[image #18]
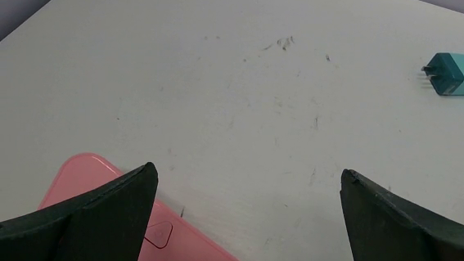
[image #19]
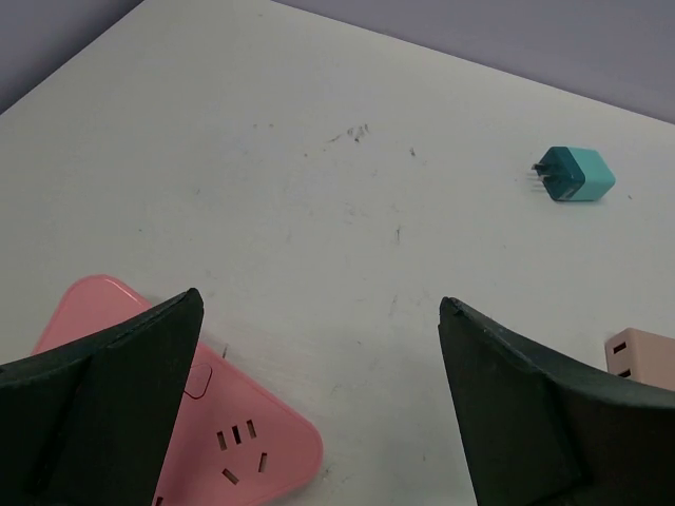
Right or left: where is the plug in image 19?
right
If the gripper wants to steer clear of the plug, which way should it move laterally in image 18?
left
